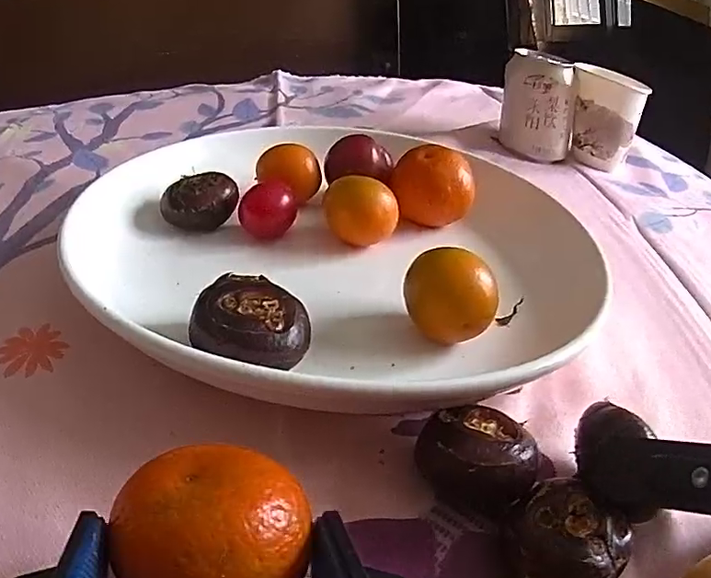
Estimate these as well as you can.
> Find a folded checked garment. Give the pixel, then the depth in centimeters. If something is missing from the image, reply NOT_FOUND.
NOT_FOUND
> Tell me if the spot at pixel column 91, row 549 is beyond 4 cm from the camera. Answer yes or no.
Yes
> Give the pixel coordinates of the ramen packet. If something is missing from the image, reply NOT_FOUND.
NOT_FOUND
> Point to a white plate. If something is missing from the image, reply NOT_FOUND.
column 124, row 271
